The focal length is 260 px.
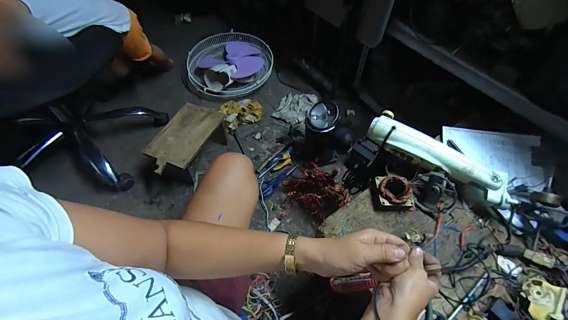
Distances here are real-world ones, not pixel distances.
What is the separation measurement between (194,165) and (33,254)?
2.851ft

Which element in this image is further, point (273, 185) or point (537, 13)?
point (273, 185)

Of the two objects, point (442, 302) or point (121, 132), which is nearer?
point (442, 302)

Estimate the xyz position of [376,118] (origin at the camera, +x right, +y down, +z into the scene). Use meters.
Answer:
(0.227, -0.102, 0.633)

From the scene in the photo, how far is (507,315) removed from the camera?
450mm

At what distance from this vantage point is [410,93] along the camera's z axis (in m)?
1.046

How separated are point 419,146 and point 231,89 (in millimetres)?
956

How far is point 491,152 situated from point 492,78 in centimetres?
25.8

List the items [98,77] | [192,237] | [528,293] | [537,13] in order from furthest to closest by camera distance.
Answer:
[98,77] > [537,13] > [528,293] > [192,237]

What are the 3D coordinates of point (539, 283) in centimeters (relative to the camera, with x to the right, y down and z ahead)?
(46.2, 22.4, 46.5)

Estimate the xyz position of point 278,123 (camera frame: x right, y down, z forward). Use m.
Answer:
(-0.027, -0.171, 1.205)

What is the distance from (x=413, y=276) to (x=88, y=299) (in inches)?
14.30

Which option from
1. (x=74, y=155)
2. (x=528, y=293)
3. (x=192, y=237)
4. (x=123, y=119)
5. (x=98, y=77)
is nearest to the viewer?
(x=192, y=237)

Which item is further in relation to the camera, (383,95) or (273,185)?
(383,95)

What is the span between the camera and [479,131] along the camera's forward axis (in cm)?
66.1

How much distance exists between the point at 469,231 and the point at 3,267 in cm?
71.5

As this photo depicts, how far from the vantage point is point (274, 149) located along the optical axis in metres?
1.107

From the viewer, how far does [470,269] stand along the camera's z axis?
51.1 cm

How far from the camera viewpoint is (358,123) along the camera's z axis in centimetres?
119.1

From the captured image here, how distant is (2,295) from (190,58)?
4.454ft

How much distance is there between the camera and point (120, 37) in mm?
824

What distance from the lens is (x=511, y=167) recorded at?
0.613 m

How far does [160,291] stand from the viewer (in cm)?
25.8
